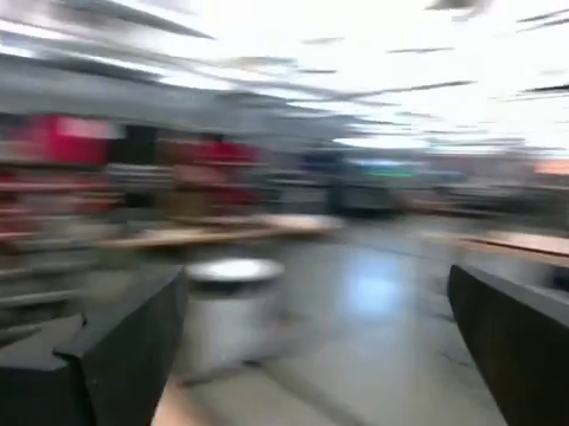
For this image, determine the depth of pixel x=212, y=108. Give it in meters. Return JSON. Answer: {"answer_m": 4.98}
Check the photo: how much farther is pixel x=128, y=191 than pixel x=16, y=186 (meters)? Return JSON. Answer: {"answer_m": 0.31}
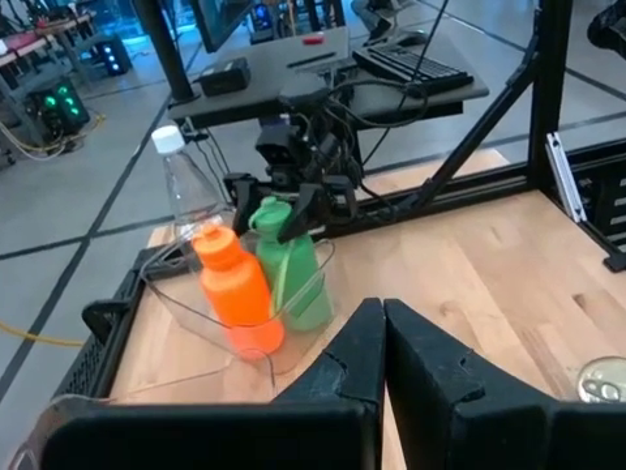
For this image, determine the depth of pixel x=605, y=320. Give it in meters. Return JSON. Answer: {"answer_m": 0.48}
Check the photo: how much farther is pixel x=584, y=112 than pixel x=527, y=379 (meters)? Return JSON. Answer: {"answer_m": 2.10}
